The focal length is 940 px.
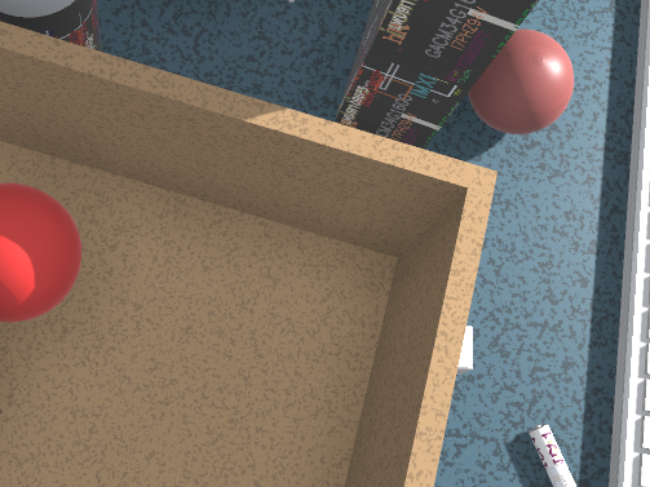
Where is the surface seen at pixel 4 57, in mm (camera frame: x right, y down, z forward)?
(-132, -76, 381)

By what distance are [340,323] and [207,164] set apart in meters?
0.11

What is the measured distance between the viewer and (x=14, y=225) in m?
0.41

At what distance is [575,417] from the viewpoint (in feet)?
1.64

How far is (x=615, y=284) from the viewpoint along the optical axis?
525 mm

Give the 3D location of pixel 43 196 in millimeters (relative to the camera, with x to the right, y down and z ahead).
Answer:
(-129, -21, 426)

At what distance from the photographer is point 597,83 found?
0.56m

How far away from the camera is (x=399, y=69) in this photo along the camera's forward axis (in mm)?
444

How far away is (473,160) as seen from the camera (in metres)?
0.53

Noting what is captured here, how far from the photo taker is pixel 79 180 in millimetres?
484

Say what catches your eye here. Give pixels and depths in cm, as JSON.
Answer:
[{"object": "ball", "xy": [524, 84], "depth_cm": 48.8}, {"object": "battery", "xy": [557, 469], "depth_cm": 48.1}]

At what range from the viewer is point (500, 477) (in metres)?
0.48
